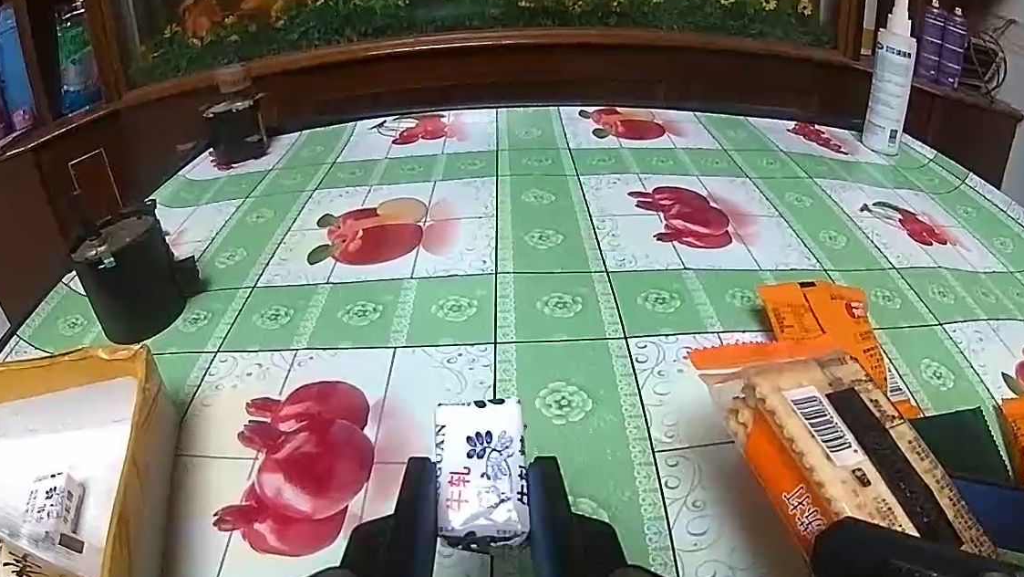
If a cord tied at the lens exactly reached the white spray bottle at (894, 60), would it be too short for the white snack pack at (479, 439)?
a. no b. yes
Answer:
a.
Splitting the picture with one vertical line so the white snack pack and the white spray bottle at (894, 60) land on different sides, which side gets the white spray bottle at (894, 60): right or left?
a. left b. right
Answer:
b.
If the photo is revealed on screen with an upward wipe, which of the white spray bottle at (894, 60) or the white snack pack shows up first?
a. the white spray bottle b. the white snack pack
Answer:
b.
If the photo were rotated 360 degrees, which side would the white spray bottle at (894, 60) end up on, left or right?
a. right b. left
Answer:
a.
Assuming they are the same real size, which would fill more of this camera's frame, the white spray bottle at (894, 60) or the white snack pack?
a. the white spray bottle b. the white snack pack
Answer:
b.
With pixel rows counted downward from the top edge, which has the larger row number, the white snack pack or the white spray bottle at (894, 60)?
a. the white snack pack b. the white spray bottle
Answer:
a.
